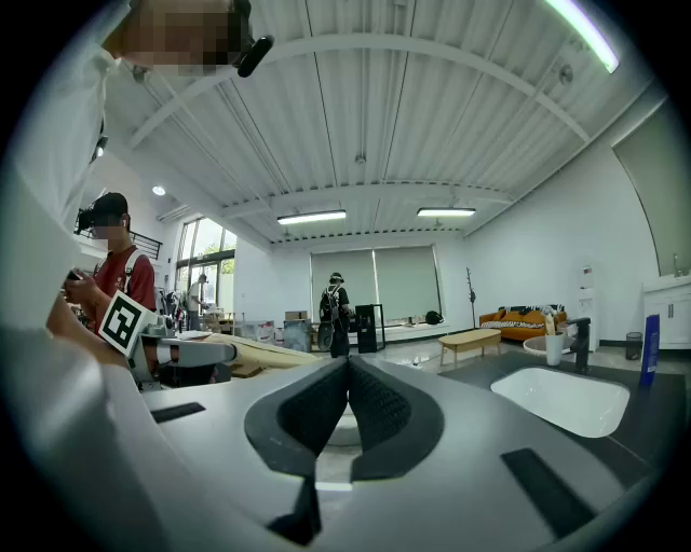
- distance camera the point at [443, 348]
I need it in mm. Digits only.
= 2169
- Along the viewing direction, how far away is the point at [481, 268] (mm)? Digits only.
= 3628
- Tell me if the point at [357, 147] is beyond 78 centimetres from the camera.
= yep
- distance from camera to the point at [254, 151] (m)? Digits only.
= 1.526
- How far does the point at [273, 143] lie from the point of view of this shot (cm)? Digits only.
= 148.6
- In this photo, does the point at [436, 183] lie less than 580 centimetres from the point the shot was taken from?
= yep
